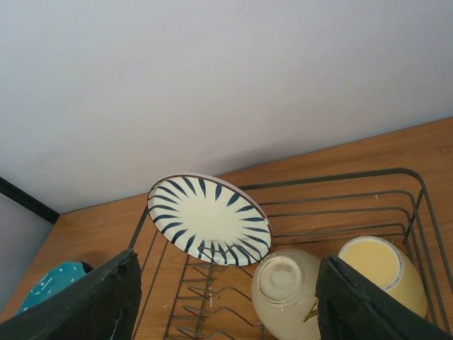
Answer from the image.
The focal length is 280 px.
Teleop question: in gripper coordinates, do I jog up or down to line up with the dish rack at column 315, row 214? In gripper coordinates, pointing straight at the dish rack at column 315, row 214 requires the gripper to move down.
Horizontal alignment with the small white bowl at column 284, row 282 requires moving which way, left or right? Right, that's it.
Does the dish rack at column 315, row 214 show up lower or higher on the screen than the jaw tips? The dish rack at column 315, row 214 is higher in the photo.
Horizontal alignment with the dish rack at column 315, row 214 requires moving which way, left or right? Right, that's it.
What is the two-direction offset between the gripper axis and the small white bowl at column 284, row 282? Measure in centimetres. It's 6.6 cm right and 20.3 cm down in the gripper's frame.
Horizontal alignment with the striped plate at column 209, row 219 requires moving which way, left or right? Left, that's it.
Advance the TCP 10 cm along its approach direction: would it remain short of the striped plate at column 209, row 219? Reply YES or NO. YES.
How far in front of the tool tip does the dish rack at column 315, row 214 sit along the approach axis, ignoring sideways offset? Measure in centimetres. It's 30.6 cm.
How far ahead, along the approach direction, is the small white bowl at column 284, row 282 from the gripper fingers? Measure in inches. Around 6.4 in forward.
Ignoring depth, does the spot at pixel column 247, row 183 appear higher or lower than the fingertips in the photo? The spot at pixel column 247, row 183 is higher in the photo.
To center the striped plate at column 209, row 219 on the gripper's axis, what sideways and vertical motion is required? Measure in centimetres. Aligning the claw with the striped plate at column 209, row 219 in the gripper's own frame takes 3.0 cm left and 19.1 cm down.
